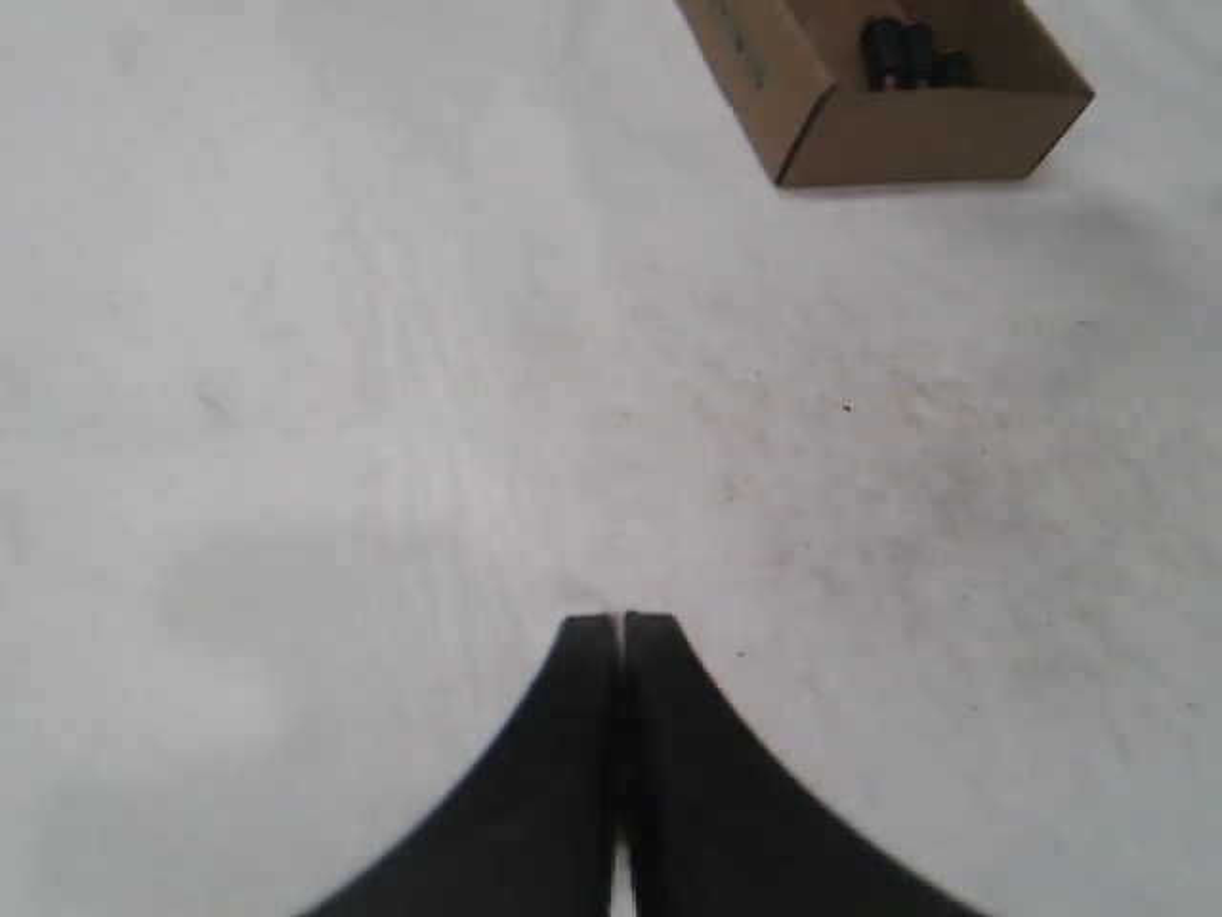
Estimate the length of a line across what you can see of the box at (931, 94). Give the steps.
Physical size ≈ 16.0 cm
Edges: (724, 94), (1093, 94)
Size in pixels = 1093 − 724 = 369 px
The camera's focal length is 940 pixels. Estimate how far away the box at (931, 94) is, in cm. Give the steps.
Depth = focal length × physical size ÷ size in pixels = 940 × 16.0 ÷ 369 = 40.8 cm
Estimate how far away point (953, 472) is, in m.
0.336
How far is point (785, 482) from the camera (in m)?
0.313
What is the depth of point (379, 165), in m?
0.339
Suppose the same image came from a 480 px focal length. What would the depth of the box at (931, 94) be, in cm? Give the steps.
Depth = focal length × physical size ÷ size in pixels = 480 × 16.0 ÷ 369 = 20.8 cm
